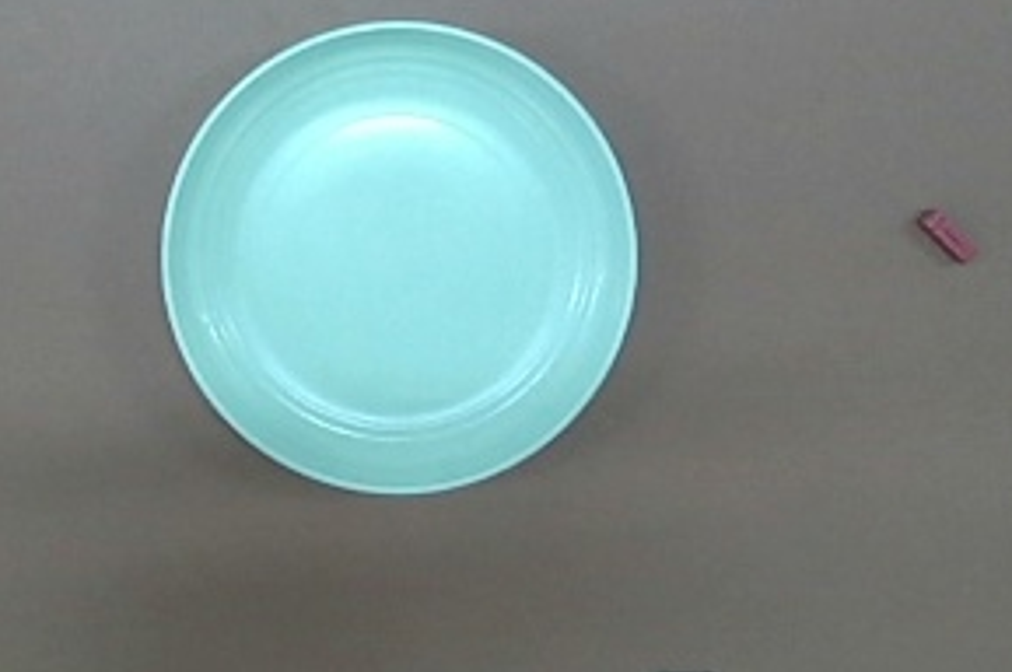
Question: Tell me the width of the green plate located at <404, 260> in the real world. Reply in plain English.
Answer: Width-wise, the green plate located at <404, 260> comes in at 19.7 cm.

